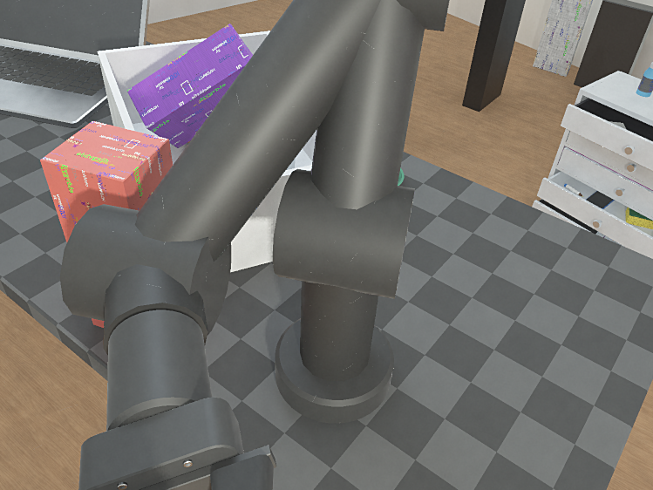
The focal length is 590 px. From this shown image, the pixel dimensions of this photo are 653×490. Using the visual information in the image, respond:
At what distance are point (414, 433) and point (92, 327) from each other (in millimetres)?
344

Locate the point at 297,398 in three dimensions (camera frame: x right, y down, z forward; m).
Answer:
(-0.026, 0.139, 0.530)

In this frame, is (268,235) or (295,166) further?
(295,166)

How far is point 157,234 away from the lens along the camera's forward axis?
40.4 centimetres

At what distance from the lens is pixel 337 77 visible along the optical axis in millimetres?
395

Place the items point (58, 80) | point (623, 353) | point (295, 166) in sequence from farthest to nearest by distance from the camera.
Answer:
point (58, 80)
point (295, 166)
point (623, 353)

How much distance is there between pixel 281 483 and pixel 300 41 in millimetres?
354

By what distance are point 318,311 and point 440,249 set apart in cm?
29.6

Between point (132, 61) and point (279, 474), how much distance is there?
24.91 inches

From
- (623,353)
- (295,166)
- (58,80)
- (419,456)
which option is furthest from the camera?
(58,80)

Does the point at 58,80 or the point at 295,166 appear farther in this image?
the point at 58,80

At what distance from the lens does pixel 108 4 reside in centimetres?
103.3

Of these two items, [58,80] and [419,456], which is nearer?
[419,456]

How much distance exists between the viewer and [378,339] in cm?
57.3

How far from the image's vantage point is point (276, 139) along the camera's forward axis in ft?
1.301

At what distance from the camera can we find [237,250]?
2.188 ft

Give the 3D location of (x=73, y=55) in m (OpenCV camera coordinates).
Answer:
(-0.459, -0.344, 1.065)

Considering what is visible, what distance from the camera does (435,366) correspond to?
59.5 cm

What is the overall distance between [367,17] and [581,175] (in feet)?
6.180

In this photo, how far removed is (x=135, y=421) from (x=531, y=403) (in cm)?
39.6

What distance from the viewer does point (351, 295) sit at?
46.0 centimetres

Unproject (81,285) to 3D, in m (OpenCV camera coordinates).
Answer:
(-0.169, 0.028, 0.405)

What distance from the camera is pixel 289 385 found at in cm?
53.1
